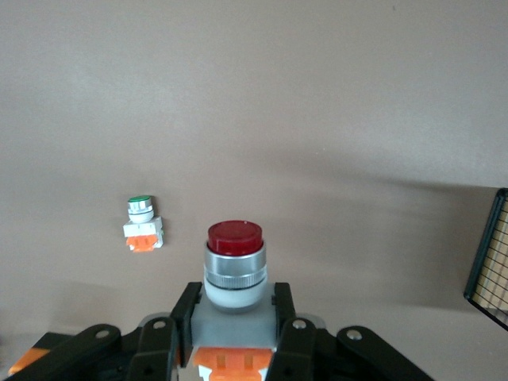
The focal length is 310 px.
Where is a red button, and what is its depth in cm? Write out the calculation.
Pixel: (235, 238)
Endpoints: (209, 238), (262, 238)
Apparent size = 262 - 209 = 53 px
Actual size ≈ 2.2 cm
Depth = focal length * actual size / apparent size = 310 * 2.2 / 53 = 12.9 cm
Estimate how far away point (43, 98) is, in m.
0.35
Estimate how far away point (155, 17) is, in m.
0.34
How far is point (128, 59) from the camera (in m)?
0.34
